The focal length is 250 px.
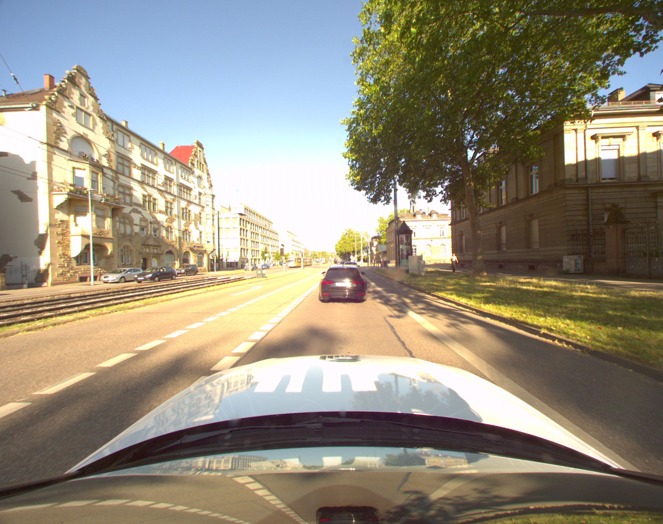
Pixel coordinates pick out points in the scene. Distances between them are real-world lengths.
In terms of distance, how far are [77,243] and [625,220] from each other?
4099cm

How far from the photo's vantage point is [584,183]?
14.9 metres

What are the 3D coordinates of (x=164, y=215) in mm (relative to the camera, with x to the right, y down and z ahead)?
(-25816, -6655, 37268)

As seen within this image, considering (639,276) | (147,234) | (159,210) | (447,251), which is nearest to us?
(639,276)

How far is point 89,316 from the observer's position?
6.85 m

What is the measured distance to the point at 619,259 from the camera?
41.0ft

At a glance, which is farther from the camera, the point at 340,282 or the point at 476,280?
the point at 476,280

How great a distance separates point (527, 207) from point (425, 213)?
146 feet

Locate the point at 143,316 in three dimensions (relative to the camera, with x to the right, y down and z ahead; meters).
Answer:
(-5.41, 1.56, 6.98)

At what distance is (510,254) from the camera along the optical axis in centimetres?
2044

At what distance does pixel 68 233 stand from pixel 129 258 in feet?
25.7

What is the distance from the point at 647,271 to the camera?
11.5 m

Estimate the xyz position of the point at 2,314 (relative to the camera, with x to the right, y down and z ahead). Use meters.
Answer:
(-12.04, 1.92, 8.96)

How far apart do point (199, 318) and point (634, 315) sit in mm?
10055

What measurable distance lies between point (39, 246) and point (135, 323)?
27045 millimetres

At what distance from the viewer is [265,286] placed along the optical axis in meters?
15.6

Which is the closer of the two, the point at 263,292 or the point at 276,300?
the point at 276,300

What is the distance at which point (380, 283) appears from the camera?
16795 mm

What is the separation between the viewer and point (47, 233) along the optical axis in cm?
2220

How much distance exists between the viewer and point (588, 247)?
49.4 ft

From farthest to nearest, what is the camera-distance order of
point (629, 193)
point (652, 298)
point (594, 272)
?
point (629, 193) > point (594, 272) > point (652, 298)

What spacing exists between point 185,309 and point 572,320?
10.3 m

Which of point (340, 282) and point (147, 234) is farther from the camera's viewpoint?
point (147, 234)
